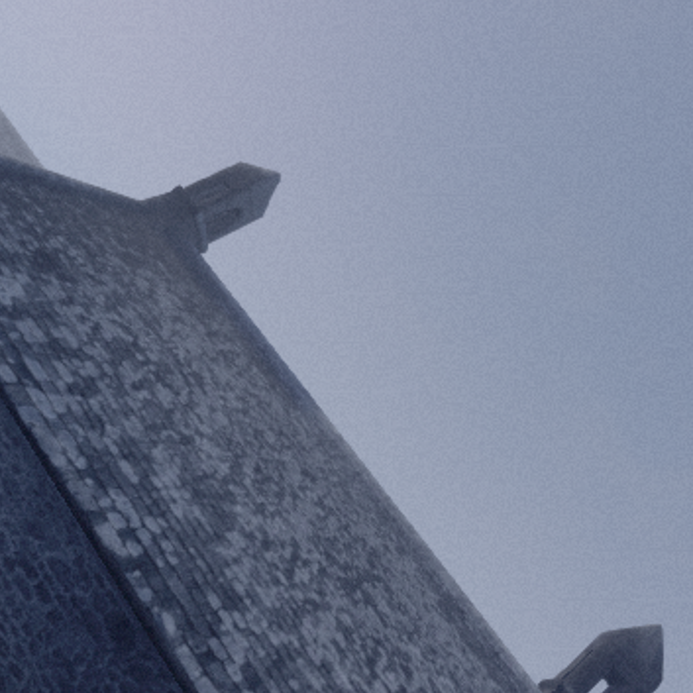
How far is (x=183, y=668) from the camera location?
936 cm

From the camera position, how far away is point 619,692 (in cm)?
1568

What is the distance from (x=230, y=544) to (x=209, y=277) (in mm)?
10550

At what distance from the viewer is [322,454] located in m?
17.2

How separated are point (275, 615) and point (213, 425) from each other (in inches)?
193

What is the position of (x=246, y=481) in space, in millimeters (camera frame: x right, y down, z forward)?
(-2231, 3079, 13882)

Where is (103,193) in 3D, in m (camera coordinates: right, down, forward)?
(-7.16, -4.39, 19.50)

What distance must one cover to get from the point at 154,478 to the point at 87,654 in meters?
3.46

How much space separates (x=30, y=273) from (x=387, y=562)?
35.2ft

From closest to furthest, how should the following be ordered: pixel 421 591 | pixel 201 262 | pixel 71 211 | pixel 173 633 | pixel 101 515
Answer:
pixel 173 633 → pixel 101 515 → pixel 421 591 → pixel 71 211 → pixel 201 262

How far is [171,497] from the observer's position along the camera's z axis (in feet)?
39.5

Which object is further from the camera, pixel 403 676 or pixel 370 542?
pixel 370 542

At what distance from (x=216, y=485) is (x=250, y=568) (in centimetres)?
202

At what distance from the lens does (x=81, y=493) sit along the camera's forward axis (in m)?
10.7

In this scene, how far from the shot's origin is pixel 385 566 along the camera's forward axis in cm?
1524

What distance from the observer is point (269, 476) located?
14.7 m

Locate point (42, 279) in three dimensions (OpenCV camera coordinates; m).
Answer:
(-6.79, -1.40, 14.61)

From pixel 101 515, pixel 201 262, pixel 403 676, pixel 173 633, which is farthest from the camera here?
pixel 201 262

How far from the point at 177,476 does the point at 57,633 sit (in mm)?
3682

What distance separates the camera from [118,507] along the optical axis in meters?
11.0

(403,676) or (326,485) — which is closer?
(403,676)

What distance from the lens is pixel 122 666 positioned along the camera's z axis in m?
9.48
